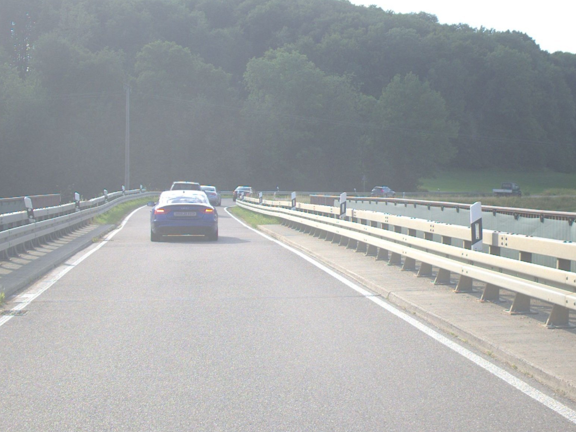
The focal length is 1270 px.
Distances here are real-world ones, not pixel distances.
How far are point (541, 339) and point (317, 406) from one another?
3162mm

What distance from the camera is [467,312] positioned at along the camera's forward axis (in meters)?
12.9

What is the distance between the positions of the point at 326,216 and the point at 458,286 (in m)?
15.3

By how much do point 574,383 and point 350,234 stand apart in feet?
66.9

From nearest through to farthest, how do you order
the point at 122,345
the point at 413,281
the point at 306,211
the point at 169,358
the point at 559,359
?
the point at 559,359
the point at 169,358
the point at 122,345
the point at 413,281
the point at 306,211

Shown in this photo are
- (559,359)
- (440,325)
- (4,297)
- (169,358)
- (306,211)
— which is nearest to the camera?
(559,359)

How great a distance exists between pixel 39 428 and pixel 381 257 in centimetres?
1405

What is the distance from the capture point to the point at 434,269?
61.1ft

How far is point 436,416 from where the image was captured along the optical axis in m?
7.90

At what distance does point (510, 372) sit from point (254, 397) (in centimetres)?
214

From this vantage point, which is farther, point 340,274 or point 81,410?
point 340,274

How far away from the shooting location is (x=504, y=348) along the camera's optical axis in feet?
35.6

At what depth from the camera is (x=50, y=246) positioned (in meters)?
25.4

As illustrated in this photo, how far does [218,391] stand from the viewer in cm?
886

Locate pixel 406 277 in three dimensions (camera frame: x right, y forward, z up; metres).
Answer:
(1.63, 17.48, -0.83)

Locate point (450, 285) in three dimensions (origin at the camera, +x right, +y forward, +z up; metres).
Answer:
(2.02, 15.89, -0.87)

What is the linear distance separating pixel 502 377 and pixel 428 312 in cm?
452

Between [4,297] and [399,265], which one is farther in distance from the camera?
[399,265]

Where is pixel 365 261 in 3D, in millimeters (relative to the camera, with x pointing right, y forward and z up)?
(1252, 20615, -734)

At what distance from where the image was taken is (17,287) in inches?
667

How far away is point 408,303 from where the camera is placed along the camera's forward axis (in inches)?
589

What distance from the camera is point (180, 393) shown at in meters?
8.74

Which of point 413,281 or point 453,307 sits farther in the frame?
point 413,281
